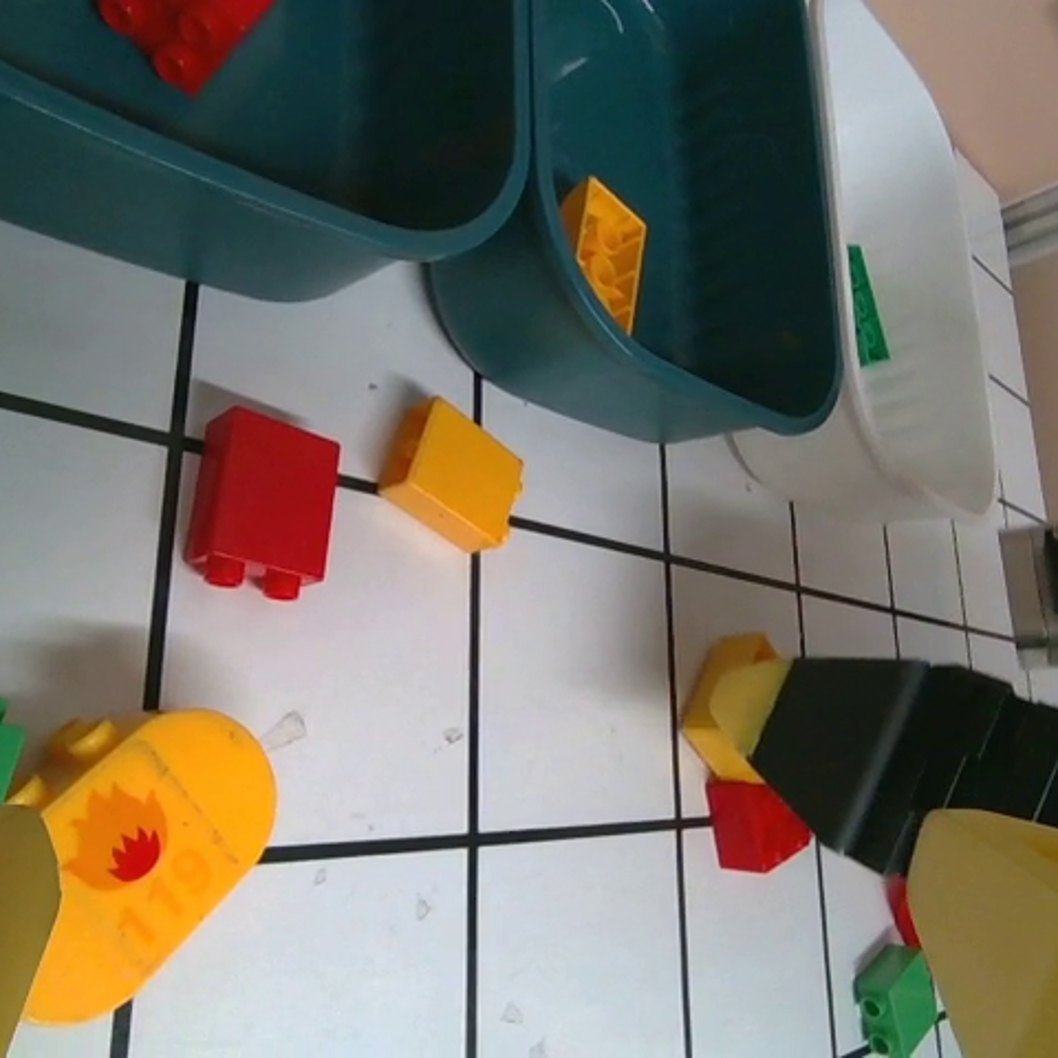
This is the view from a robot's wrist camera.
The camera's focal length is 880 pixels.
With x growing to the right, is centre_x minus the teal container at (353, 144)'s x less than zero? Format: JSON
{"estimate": "no"}
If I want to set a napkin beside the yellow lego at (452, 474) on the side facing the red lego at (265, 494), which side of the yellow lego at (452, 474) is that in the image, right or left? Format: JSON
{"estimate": "left"}
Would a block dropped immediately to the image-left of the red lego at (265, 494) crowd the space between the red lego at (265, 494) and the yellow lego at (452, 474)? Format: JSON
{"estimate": "no"}
